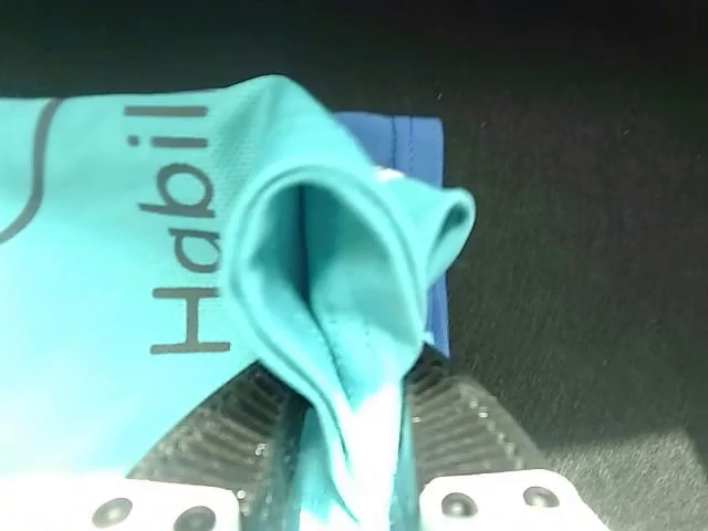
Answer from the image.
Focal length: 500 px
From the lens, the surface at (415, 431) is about 93 mm away.
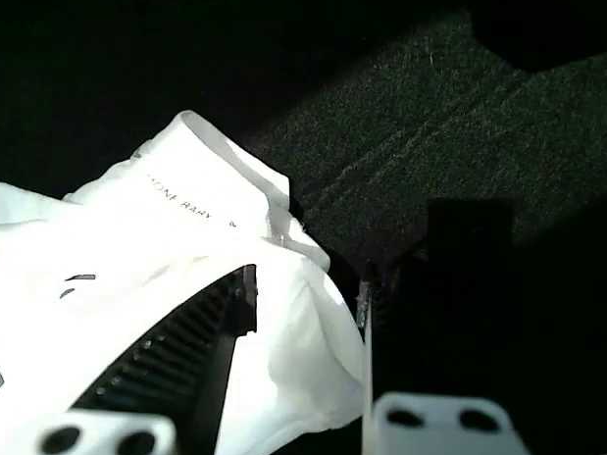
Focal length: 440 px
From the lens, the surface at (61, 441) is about 71 mm away.
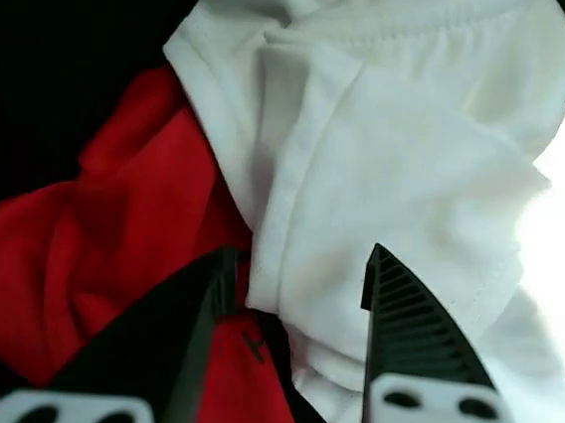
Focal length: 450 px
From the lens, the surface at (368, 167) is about 148 mm away.
